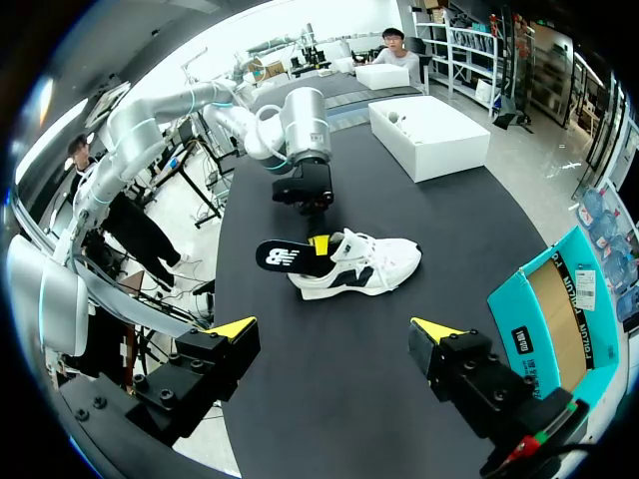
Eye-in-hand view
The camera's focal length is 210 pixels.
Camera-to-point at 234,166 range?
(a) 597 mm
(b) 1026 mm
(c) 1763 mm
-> (c) 1763 mm
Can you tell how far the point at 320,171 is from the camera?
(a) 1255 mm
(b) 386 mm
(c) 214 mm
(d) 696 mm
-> (b) 386 mm
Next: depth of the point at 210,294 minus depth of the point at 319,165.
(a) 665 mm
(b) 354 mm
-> (a) 665 mm
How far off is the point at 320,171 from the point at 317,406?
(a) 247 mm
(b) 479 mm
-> (b) 479 mm
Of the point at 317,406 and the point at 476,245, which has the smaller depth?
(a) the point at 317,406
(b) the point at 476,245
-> (a) the point at 317,406
